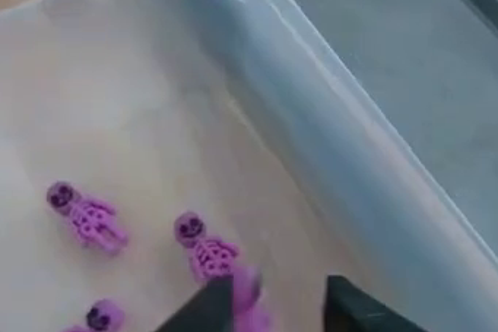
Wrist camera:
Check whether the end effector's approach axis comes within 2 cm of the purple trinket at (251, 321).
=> no
